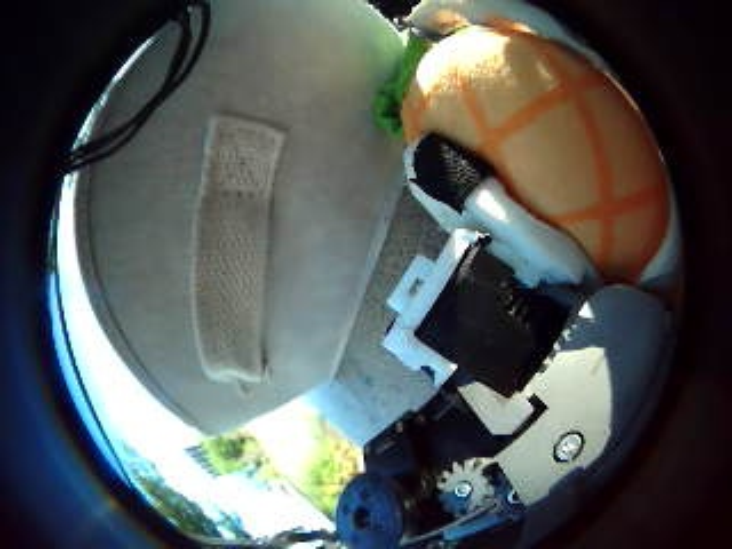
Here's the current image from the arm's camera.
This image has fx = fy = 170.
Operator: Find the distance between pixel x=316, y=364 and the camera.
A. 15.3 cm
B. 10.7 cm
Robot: A
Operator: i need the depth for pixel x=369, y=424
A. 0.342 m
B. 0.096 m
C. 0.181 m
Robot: C
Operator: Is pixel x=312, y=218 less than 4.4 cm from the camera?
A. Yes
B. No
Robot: B
